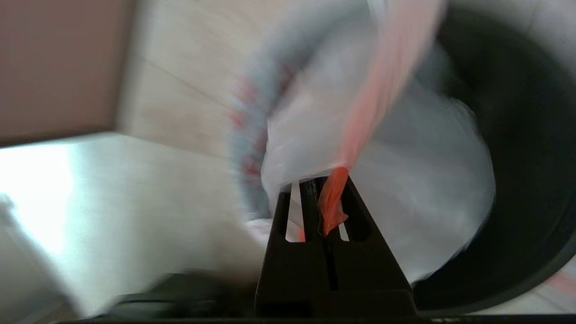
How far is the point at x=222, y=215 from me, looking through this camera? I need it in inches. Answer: 25.4
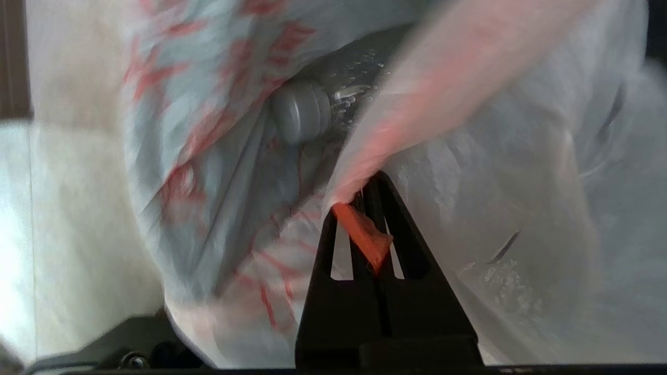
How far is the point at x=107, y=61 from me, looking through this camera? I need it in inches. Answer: 18.4
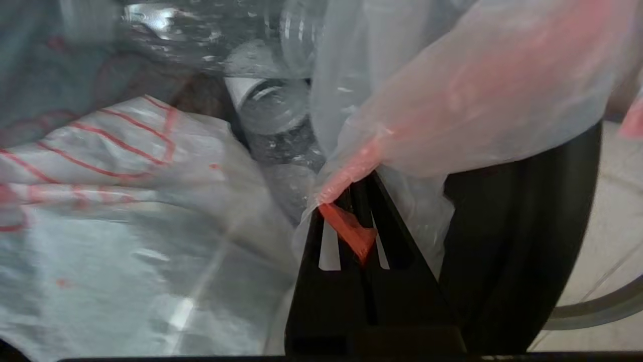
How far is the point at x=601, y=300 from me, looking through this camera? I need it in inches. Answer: 14.8
